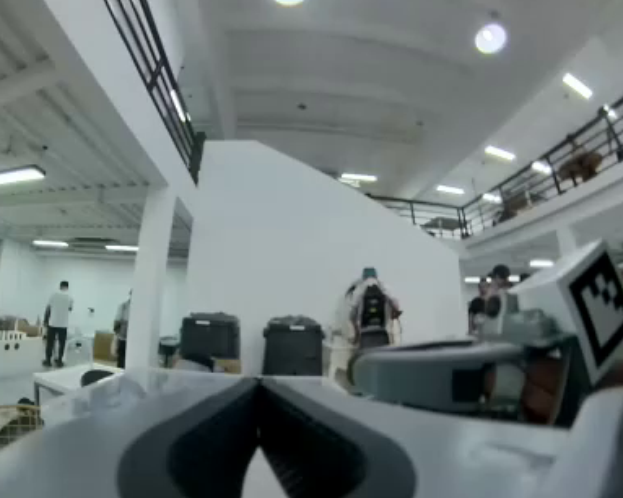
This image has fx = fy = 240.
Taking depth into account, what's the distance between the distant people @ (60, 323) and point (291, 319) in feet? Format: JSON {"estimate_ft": 14.8}
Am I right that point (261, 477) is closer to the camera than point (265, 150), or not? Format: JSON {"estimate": true}
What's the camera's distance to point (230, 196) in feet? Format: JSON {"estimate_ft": 10.9}
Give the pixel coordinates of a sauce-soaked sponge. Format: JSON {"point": null}
